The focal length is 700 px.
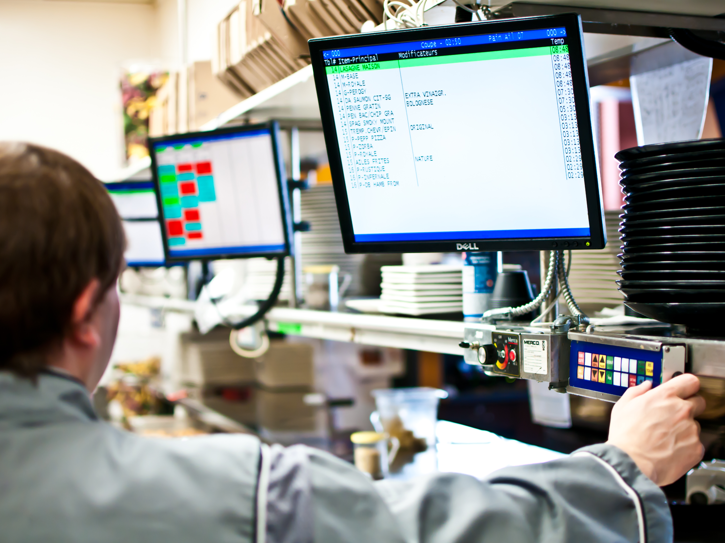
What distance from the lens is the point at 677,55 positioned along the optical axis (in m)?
1.50

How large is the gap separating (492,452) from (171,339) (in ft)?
10.1

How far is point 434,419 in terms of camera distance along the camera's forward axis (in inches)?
89.8

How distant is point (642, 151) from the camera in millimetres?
1011

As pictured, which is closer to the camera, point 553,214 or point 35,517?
point 35,517

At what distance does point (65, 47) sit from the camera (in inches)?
217

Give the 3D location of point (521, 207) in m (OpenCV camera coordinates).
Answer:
(0.27, -0.11, 1.21)

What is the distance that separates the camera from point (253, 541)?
70 centimetres

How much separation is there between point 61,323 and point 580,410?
1831 millimetres

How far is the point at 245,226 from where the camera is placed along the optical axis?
85.4 inches

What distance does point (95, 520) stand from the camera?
0.68m

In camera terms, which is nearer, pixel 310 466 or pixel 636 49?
pixel 310 466

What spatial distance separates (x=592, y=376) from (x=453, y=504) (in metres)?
0.36

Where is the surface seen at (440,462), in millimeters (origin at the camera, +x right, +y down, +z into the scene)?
(233, 569, 2094)

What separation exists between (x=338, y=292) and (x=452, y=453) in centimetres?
67

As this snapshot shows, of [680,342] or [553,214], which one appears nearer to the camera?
[680,342]

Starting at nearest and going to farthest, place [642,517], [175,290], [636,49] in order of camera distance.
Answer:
1. [642,517]
2. [636,49]
3. [175,290]

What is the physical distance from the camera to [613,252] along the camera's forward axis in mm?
1475

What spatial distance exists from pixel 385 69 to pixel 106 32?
5.06m

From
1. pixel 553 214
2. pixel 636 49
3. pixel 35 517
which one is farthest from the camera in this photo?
pixel 636 49

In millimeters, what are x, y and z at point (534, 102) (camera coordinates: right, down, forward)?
(279, -274, 1143)

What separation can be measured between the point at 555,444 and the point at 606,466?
165cm

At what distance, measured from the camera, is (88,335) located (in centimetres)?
81
